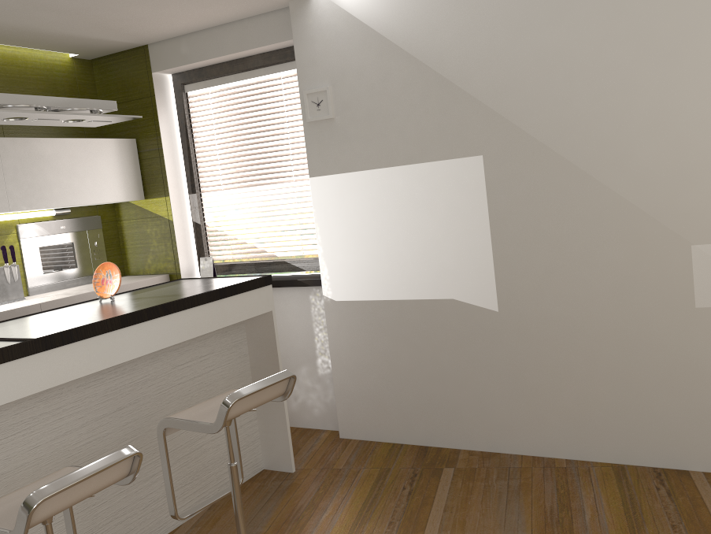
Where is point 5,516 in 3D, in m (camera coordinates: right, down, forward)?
(-1.00, 0.71, 1.99)

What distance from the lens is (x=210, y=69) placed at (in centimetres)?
479

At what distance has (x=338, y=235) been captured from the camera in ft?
13.7

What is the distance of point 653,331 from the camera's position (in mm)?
3392

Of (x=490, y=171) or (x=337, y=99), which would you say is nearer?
(x=490, y=171)

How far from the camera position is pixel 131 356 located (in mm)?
2965

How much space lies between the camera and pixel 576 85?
3.40m

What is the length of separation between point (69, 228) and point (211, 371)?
187cm

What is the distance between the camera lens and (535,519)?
310cm

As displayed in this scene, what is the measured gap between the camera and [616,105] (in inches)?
131

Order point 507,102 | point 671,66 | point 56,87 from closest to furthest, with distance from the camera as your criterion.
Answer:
point 671,66, point 507,102, point 56,87

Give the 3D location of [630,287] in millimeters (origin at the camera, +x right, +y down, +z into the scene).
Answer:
(1353, 103, 3417)

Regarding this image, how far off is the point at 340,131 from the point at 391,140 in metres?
0.34

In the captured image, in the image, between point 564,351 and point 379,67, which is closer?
point 564,351

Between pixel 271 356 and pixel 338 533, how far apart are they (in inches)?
42.7

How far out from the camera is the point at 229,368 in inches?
150

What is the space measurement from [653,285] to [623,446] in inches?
33.7

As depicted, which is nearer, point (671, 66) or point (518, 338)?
point (671, 66)

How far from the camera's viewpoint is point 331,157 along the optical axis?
13.5ft

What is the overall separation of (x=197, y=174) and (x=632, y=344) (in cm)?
315

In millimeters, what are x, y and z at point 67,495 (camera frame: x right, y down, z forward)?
(-811, 644, 1965)

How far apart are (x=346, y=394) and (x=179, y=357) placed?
1230 mm

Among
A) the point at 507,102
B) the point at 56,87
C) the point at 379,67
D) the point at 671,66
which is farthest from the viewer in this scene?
the point at 56,87
